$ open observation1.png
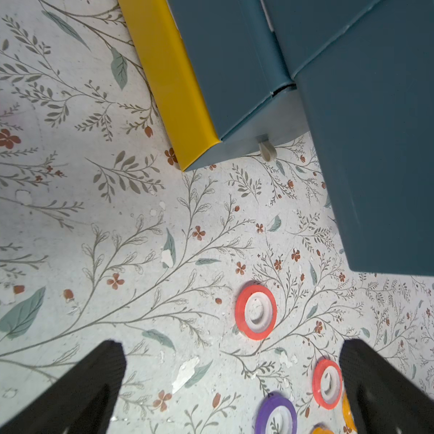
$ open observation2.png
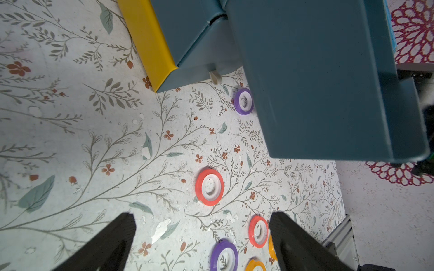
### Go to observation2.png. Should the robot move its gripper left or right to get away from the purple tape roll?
left

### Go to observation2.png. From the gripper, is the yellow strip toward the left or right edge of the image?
left

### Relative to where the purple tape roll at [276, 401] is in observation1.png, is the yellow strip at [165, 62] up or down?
up

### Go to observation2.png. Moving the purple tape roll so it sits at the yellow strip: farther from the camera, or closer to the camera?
closer

